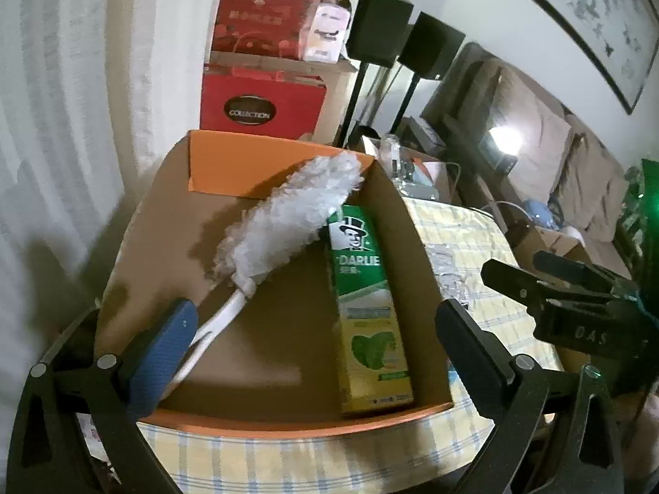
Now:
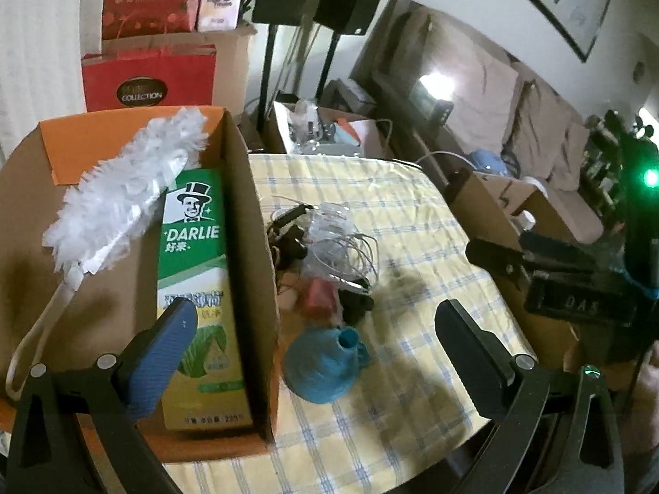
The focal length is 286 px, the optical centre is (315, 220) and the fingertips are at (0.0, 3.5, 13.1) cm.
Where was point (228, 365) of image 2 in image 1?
[398, 360]
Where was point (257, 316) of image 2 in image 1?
[417, 326]
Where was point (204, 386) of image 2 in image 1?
[382, 376]
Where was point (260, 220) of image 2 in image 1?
[424, 256]
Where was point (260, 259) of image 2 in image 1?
[425, 286]
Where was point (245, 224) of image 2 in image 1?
[404, 257]
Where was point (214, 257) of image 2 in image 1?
[380, 280]
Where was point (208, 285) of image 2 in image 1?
[378, 302]
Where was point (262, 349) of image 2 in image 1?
[424, 348]
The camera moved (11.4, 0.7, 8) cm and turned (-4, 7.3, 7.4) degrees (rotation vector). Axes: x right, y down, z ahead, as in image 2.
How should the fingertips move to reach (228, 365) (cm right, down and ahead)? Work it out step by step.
Same point in image 1: (398, 360)
Lens distortion: too large to triangulate
Depth ~ 15.9 cm
Right of the camera ~ -5.5 cm
Down from the camera ~ 9.2 cm
From the fingertips = (right, down, depth) - fingertips = (-5.5, 9.2, 15.9) - (0.0, 3.5, 13.1) = (-5.5, 5.7, 2.8) cm
Between the fingers? no
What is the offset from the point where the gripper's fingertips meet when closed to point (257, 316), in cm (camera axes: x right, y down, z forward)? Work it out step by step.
Same point in image 1: (417, 326)
Lens distortion: too large to triangulate
Depth ~ 17.9 cm
Right of the camera ~ -3.8 cm
Down from the camera ~ 6.4 cm
From the fingertips = (right, down, depth) - fingertips = (-3.8, 6.4, 17.9) - (0.0, 3.5, 13.1) = (-3.8, 2.9, 4.8) cm
Between the fingers? no
